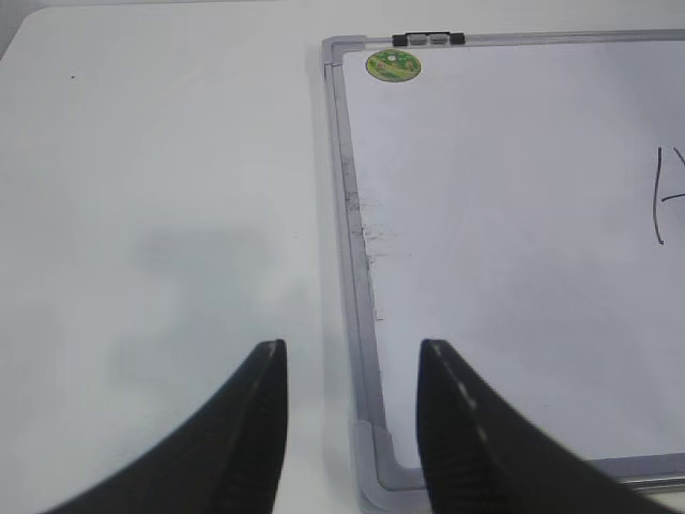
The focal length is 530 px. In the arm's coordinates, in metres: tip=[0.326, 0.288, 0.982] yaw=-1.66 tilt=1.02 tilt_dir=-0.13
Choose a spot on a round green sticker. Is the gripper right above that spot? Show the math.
Round green sticker: at (391, 64)
Spot straight below the gripper: below the image
Error right in the image ~ 0.050 m
Error up in the image ~ 0.382 m
Image right, in the arm's axes = (cos(yaw), sin(yaw)) = (cos(-1.66), sin(-1.66)) = (-0.089, -0.996)
Image up, in the arm's axes = (-sin(yaw), cos(yaw)) = (0.996, -0.089)
Move = error right * image right + error up * image up = 0.050 * (-0.089, -0.996) + 0.382 * (0.996, -0.089) = (0.376, -0.084) m
New position = tip + move = (0.326, 0.288) + (0.376, -0.084) = (0.702, 0.204) m
Length of the move = sqrt(0.376**2 + (-0.084)**2) = 0.385 m
Lined up (within 0.02 m)? 0.385 >= 0.02, so no
